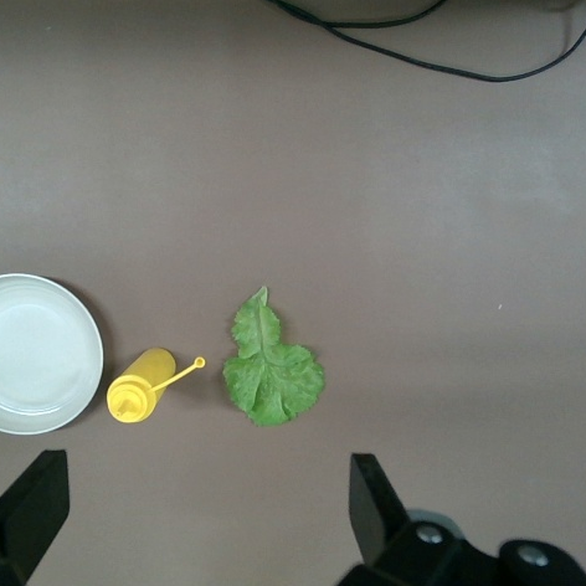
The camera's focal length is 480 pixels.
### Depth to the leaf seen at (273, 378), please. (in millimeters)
Estimated at 593 millimetres.

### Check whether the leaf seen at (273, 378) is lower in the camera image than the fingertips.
No.

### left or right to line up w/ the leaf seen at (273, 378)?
Pretty sure it's right.

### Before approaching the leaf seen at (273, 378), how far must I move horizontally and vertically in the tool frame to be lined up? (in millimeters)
It's 50 millimetres to the right and 98 millimetres down.

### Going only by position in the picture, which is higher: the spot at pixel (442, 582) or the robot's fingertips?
In the picture, the robot's fingertips appear higher than the spot at pixel (442, 582).

